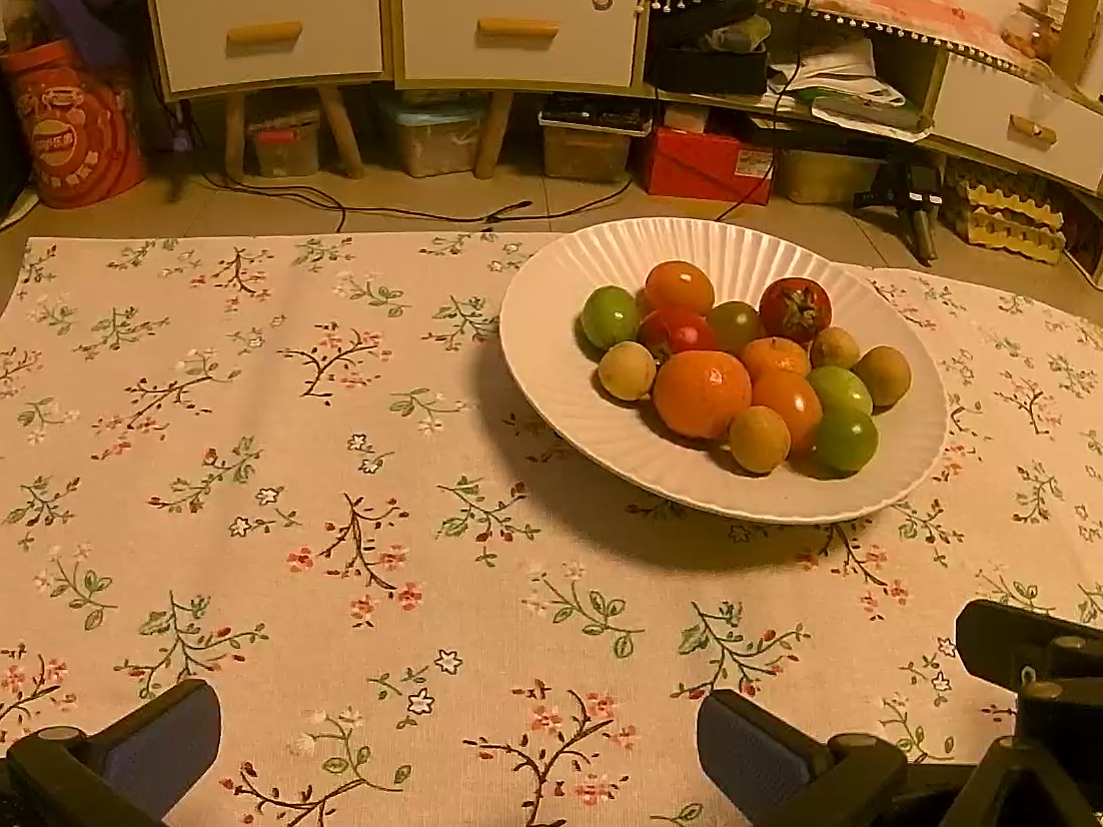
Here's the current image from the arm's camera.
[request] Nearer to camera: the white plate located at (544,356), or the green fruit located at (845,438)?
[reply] green fruit
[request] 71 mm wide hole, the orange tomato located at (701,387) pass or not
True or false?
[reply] true
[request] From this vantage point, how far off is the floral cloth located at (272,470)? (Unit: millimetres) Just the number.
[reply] 315
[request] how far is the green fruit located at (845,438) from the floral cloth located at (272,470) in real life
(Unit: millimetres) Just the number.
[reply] 239
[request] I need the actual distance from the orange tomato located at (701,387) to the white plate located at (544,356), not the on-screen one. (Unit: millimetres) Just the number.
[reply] 70
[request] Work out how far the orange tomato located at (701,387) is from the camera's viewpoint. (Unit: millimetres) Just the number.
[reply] 289
